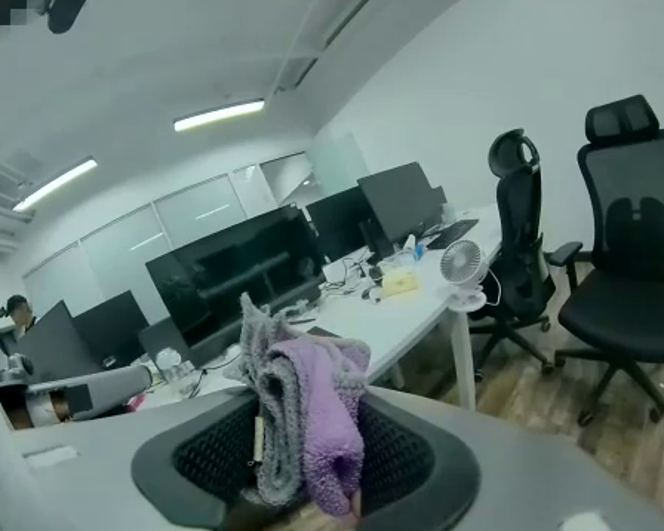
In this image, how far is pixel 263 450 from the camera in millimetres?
80

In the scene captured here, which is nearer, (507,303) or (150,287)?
(507,303)

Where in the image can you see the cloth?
(306,411)

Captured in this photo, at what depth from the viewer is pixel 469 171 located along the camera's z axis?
2.200 metres

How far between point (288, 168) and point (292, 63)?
184.5 cm

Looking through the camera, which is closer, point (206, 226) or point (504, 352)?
point (504, 352)

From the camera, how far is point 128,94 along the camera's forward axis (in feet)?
5.856

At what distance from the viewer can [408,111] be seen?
2.417 m

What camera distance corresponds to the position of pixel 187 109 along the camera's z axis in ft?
8.772

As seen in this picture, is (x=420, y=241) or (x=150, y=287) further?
(x=150, y=287)

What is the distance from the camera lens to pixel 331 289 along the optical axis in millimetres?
1162

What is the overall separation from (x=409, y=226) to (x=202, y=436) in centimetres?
131.8

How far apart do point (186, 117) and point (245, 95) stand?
1.411 meters

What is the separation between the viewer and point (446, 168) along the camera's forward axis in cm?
238.3

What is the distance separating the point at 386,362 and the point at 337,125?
3747 millimetres

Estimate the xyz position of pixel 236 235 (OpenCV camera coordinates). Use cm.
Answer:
(-36.2, -11.8, 80.0)

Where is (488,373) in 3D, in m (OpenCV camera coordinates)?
(0.932, 0.615, 1.122)

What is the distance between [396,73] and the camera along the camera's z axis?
227.1cm
